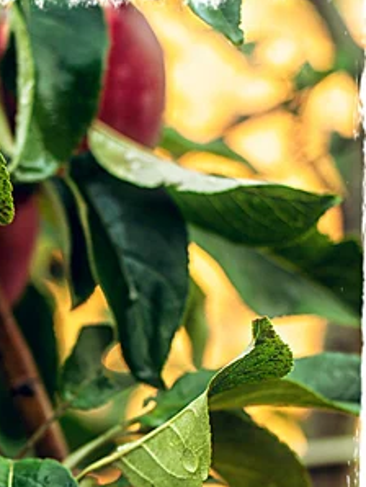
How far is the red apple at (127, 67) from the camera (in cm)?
98.5
